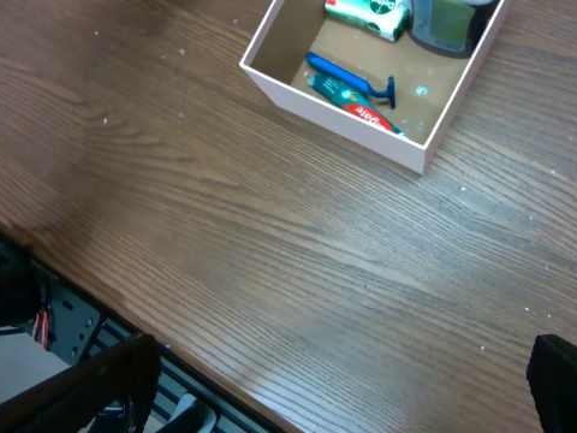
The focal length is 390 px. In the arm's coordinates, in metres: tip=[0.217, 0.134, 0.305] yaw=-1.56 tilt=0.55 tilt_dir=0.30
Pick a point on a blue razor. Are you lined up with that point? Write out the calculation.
Blue razor: pixel (334, 71)
Going straight down, the gripper lands at: (390, 279)
Gap right in the image ≈ -0.058 m
Gap up in the image ≈ 0.221 m
Image right, in the arm's axes = (cos(yaw), sin(yaw)) = (cos(-1.56), sin(-1.56)) = (0.011, -1.000)
Image up, in the arm's axes = (-sin(yaw), cos(yaw)) = (1.000, 0.011)
Move = gap right * image right + gap up * image up = -0.058 * (0.011, -1.000) + 0.221 * (1.000, 0.011) = (0.220, 0.060) m
Target = tip + move = (0.217, 0.134) + (0.220, 0.060) = (0.437, 0.194) m
Distance to move = sqrt(0.220^2 + 0.060^2) = 0.228 m
Lined up (within 0.02 m)? 0.228 >= 0.02, so no
